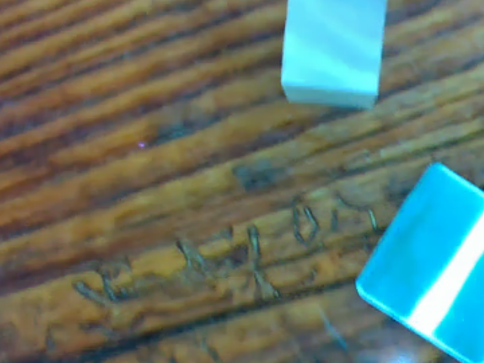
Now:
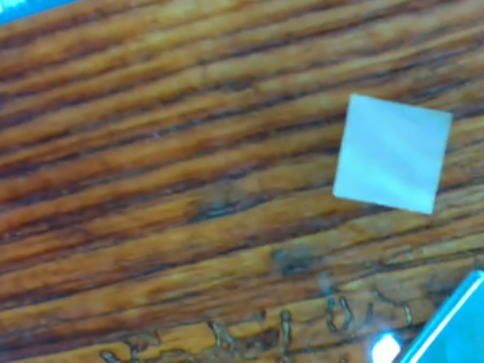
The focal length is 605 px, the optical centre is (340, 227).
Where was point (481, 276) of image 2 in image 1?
[441, 169]
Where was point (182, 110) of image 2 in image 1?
[135, 36]
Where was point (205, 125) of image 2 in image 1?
[158, 48]
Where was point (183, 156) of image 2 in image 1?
[139, 81]
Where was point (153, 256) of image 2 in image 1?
[118, 181]
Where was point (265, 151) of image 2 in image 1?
[218, 69]
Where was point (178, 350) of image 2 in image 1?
[149, 274]
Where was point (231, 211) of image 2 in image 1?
[190, 131]
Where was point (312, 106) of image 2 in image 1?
[260, 20]
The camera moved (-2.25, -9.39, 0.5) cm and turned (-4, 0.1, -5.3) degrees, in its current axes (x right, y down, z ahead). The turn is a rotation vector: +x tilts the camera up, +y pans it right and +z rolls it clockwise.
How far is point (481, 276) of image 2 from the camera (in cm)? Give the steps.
Same point in image 1: (441, 169)
Lens distortion: small
Without the rotation = (441, 169) rotated by (4, -0.1, 5.3) degrees = (448, 136)
Shift in y = 136 - 276 = -140 px
Pixels from centre = 136 - 227 = -91 px
Depth = (focal length × move down - pixels from centre × move ahead) / shift = (605 × (-9.39) - (-91) × 0.5) / (-140) = (-5680.95 - (-45.5)) / (-140) = -5635.45 / (-140) = 40.3 cm
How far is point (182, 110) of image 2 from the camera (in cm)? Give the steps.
Same point in image 1: (135, 36)
Lens distortion: small
Without the rotation = (135, 36) rotated by (4, -0.1, 5.3) degrees = (149, -31)
Shift in y = -31 - 110 = -141 px
Pixels from centre = -31 - 227 = -258 px
Depth = (focal length × move down - pixels from centre × move ahead) / shift = (605 × (-9.39) - (-258) × 0.5) / (-141) = (-5680.95 - (-129)) / (-141) = -5551.95 / (-141) = 39.4 cm
